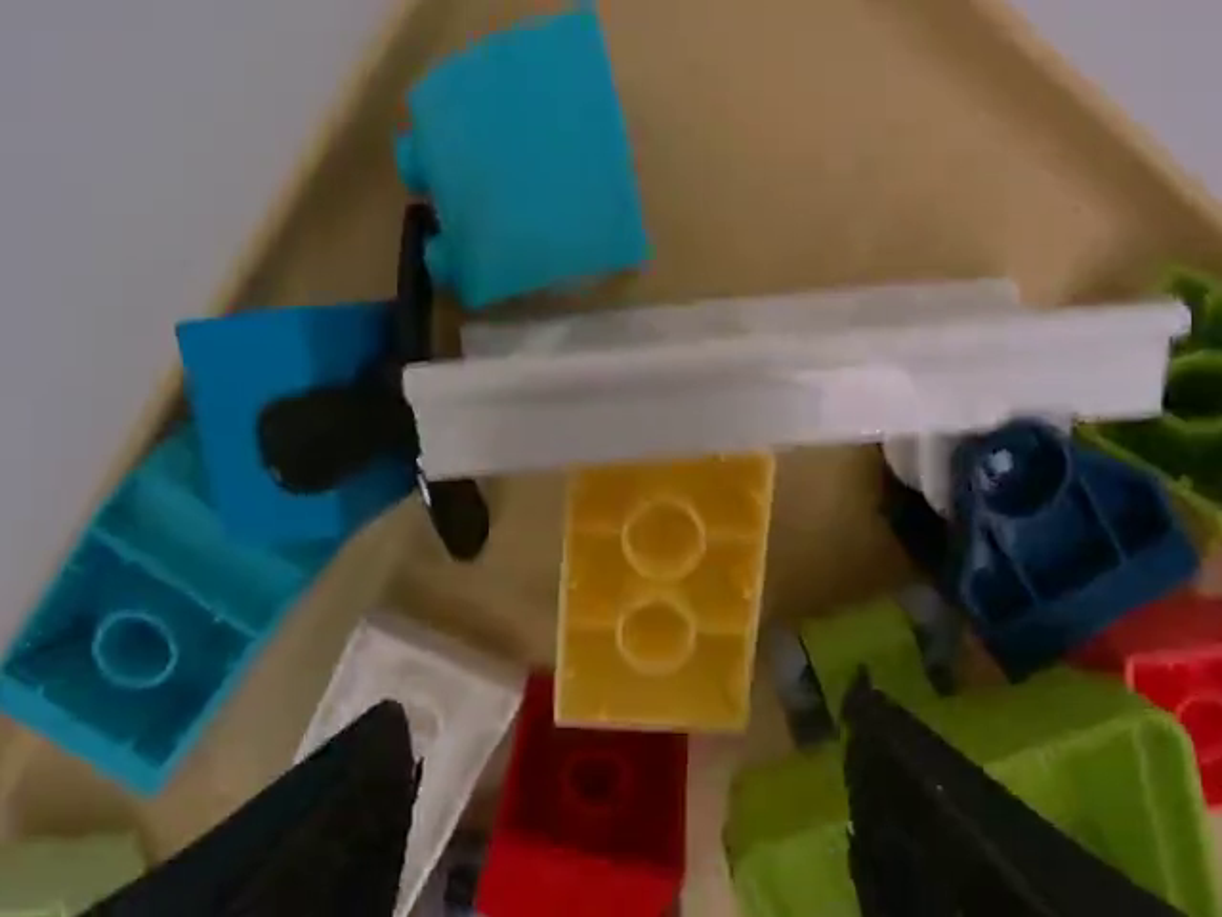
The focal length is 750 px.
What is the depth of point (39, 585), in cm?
14.5
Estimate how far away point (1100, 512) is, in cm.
10.6
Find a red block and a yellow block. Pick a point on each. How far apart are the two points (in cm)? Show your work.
Red block: pixel (587, 803), depth: about 13.2 cm
Yellow block: pixel (659, 621), depth: about 12.3 cm
Gap across the image: about 3.6 cm
Depth gap = 13.2 - 12.3 = 0.9 cm
Total distance = sqrt(gap across the image^2 + depth gap^2) = sqrt(3.6^2 + 0.9^2) = 3.7 cm
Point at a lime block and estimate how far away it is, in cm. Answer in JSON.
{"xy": [1074, 788], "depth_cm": 10.7}
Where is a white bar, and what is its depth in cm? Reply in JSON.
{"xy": [793, 386], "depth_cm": 9.8}
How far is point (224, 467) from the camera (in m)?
0.104
